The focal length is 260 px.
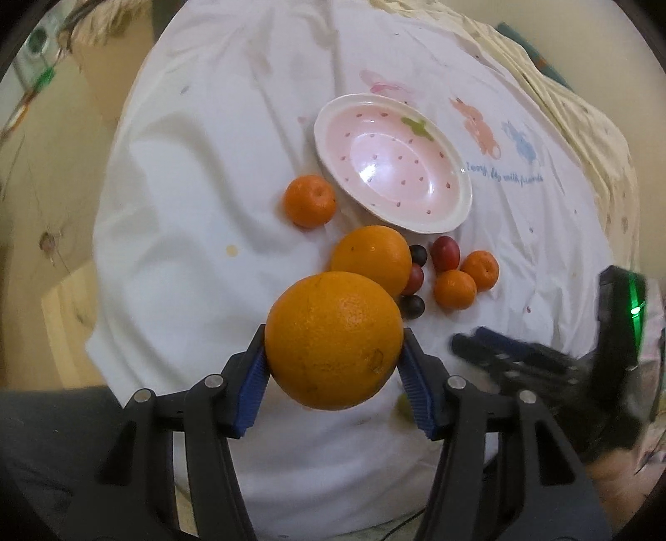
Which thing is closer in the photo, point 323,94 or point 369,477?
point 369,477

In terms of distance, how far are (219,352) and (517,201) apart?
44.6cm

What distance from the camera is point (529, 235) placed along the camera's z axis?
31.5 centimetres

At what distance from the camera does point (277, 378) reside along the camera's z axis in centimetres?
9.7

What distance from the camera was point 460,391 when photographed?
0.068 meters

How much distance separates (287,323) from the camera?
94 millimetres

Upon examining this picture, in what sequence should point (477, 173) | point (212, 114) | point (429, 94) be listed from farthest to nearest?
point (429, 94)
point (477, 173)
point (212, 114)

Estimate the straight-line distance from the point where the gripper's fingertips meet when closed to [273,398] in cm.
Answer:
6.7

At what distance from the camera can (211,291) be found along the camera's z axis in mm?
162

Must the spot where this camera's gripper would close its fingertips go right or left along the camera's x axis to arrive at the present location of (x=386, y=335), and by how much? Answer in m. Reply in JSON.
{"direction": "right", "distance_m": 0.020}

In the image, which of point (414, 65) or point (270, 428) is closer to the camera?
point (270, 428)

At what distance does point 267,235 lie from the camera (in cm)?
19.2

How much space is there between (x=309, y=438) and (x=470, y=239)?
10.37 inches

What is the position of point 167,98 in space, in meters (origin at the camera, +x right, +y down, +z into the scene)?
(-0.170, -0.172, 0.176)

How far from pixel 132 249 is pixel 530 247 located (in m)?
0.480

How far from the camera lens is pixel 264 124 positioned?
0.723 ft

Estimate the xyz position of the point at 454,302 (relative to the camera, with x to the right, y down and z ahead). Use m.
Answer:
(0.112, 0.033, 0.222)

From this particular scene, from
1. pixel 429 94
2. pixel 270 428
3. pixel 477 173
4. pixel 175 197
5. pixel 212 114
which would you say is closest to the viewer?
pixel 270 428

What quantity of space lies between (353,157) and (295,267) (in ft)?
0.474

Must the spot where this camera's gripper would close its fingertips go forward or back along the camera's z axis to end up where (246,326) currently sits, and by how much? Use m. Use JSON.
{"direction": "forward", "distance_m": 0.036}

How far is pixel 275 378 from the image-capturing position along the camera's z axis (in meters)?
0.099

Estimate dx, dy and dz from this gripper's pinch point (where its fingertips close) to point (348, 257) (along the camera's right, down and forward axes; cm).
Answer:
(1.0, -4.2, 5.7)

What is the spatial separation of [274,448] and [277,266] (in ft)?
0.442

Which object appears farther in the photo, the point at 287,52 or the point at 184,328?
the point at 287,52

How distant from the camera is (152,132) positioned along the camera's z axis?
0.169 m

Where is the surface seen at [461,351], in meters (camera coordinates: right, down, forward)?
(0.099, 0.066, 0.176)

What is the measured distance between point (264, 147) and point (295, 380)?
20.3 cm
